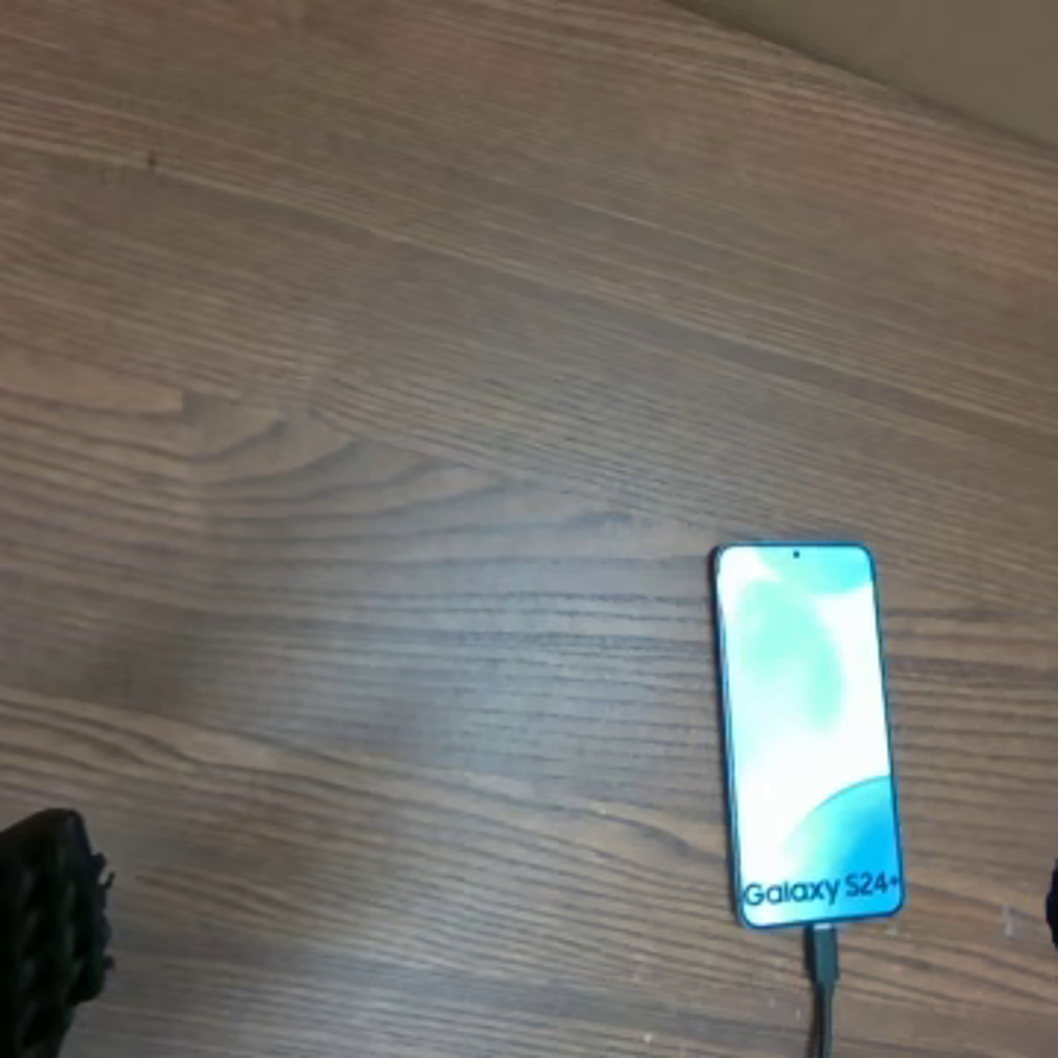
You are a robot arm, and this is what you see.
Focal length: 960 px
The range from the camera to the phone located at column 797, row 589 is 16.3 inches.
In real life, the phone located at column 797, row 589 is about 6.1 inches long.
